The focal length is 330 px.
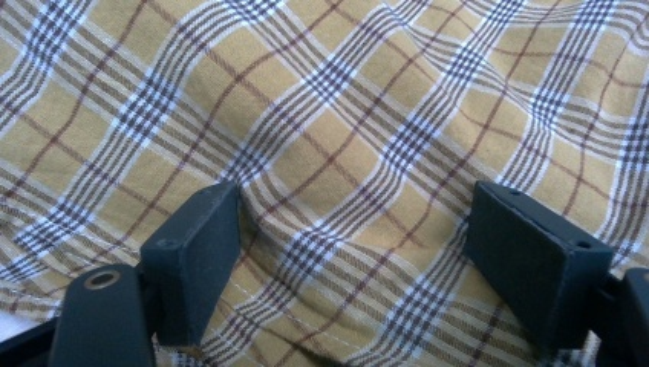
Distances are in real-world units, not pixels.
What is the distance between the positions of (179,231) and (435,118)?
87mm

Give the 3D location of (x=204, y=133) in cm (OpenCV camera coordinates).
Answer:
(-3.9, -1.6, 10.7)

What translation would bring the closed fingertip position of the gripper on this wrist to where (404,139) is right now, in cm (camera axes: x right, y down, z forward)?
(1.9, -2.2, 0.3)

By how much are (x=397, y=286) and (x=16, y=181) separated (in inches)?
4.75

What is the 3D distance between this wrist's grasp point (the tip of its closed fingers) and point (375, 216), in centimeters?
1.0

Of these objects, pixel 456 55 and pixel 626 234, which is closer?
pixel 626 234

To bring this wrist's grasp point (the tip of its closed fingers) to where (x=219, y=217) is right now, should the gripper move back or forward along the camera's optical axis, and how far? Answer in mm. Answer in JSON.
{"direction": "back", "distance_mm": 29}

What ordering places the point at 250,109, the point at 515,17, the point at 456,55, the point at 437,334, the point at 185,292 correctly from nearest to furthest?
the point at 185,292 → the point at 437,334 → the point at 250,109 → the point at 456,55 → the point at 515,17

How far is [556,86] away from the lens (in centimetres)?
14.2

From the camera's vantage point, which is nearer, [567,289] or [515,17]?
[567,289]

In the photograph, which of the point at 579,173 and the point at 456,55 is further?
the point at 456,55

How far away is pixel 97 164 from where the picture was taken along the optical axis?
104 millimetres

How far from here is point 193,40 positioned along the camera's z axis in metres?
0.12

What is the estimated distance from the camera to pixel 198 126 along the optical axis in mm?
107

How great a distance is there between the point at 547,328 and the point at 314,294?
57 millimetres

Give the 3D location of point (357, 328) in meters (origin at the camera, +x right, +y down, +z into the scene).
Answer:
(0.010, 0.042, 0.096)

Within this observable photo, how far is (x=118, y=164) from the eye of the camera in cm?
10.5

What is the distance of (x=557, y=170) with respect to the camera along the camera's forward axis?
0.12m

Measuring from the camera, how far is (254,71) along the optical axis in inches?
4.82

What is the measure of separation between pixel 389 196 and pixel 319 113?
0.115 ft

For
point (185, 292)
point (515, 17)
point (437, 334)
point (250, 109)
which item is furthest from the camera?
point (515, 17)

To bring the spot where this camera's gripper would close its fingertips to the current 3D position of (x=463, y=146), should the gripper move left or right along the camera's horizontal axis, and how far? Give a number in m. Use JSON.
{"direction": "right", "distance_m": 0.037}

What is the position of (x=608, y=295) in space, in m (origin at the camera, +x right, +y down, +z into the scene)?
(0.056, 0.022, 0.065)

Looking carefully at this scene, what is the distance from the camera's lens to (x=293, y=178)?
10.4 centimetres

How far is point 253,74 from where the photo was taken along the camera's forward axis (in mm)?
122

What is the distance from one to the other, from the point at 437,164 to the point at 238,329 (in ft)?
0.27
